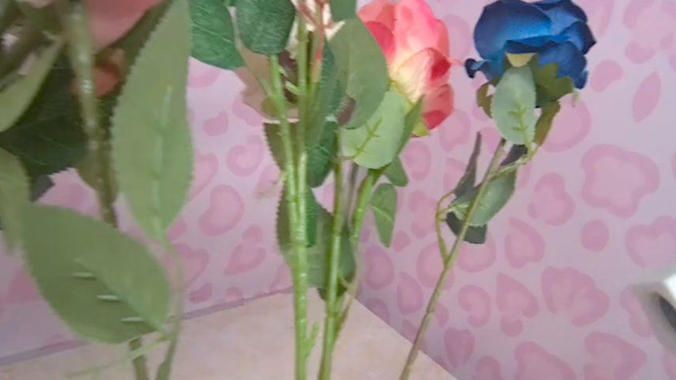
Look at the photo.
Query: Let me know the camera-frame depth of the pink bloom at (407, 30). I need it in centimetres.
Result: Approx. 29.5 centimetres.
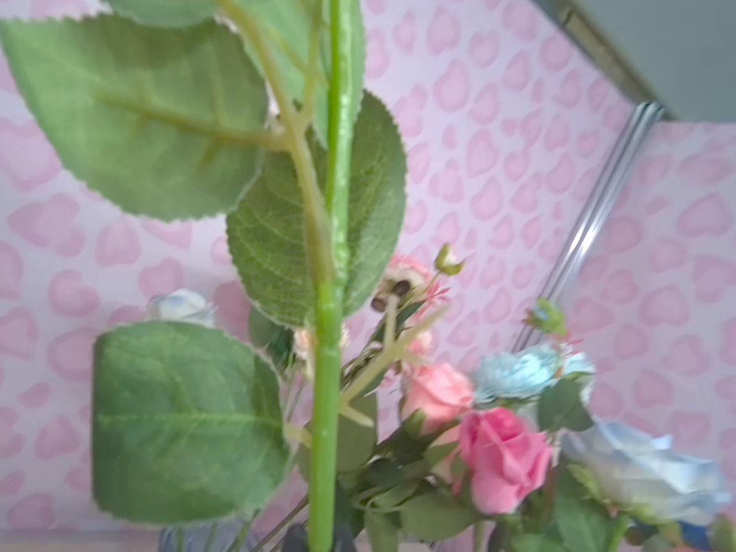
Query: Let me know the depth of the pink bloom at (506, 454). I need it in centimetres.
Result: Approx. 23.6 centimetres.
